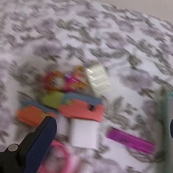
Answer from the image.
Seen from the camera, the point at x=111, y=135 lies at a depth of 216 mm.
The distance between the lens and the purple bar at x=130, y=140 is 209 mm.
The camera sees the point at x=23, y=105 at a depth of 233 mm.
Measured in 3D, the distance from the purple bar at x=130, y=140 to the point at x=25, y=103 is 188 mm.
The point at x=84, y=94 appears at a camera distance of 265 mm.
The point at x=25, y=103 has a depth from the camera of 237 mm.
